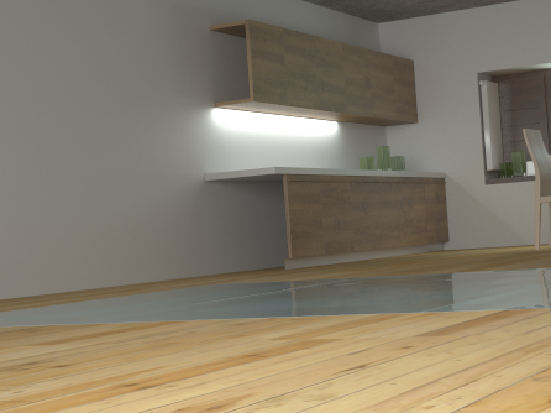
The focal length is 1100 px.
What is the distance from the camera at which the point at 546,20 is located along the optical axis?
34.8 ft

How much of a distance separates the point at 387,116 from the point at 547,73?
5.81 ft

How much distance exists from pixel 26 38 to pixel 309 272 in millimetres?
2403

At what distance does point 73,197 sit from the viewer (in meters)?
7.54

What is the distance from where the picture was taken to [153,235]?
822 centimetres

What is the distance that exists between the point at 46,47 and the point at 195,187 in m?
1.78

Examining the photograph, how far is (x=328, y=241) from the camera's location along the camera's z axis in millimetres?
9094

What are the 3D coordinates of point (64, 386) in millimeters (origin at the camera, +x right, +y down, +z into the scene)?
(-409, 352, 2206)

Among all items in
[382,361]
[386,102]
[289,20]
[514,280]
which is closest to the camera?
[382,361]

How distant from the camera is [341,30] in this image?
1091cm

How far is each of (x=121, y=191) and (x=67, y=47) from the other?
1.07 m

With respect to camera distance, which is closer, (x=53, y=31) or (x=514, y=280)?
(x=514, y=280)

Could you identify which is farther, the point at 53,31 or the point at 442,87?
the point at 442,87

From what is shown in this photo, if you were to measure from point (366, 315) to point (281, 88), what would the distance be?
5927 mm

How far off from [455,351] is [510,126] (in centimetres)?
929

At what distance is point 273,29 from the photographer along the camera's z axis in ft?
29.9

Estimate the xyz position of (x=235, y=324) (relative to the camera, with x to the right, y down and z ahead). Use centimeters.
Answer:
(-12, 37, 344)

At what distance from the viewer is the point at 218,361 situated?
2418mm

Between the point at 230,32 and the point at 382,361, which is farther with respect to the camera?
the point at 230,32

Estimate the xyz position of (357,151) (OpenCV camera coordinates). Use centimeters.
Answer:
(83, -55, 1101)

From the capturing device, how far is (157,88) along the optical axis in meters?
8.39

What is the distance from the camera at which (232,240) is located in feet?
29.7

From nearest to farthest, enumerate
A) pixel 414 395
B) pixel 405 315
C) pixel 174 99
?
pixel 414 395 < pixel 405 315 < pixel 174 99
